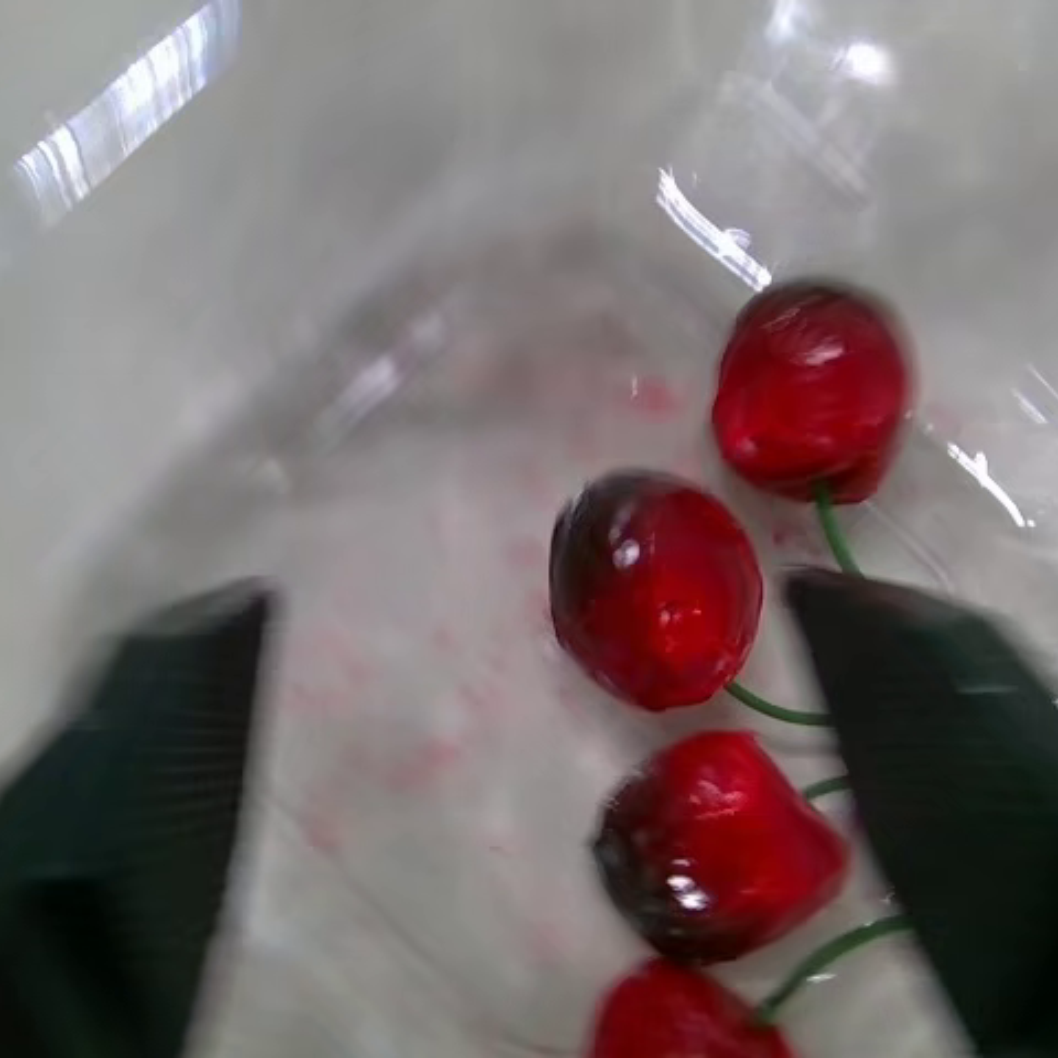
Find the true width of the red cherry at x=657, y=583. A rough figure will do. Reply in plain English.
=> Side to side, the width of the red cherry at x=657, y=583 is about 28mm.
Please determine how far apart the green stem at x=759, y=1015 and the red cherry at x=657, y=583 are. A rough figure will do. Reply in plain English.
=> The red cherry at x=657, y=583 lies at a distance from the green stem at x=759, y=1015 of about 62mm.
